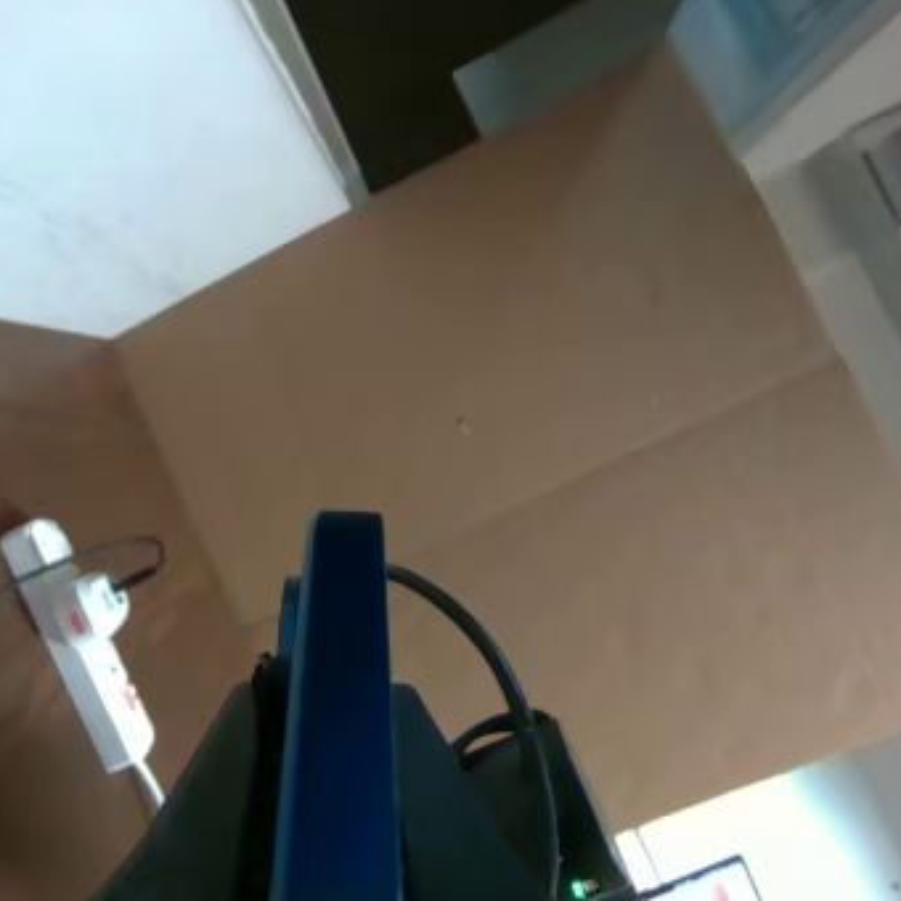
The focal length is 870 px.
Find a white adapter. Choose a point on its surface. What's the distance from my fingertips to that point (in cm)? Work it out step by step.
Where the fingertips would meet: pixel (324, 729), depth ≈ 9.5 cm
White adapter: pixel (75, 605), depth ≈ 65.6 cm
Forward = object depth - fingertip depth = 65.6 - 9.5 = 56.1 cm
Right of the fingertips ≈ -19.6 cm
Down from the fingertips ≈ 10.4 cm
Straight-line distance = sqrt(forward^2 + right^2 + down^2) = sqrt(56.1^2 + (-19.6)^2 + 10.4^2) = 60.3 cm
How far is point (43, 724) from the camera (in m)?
0.629
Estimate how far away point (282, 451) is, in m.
1.073
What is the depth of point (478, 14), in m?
0.905
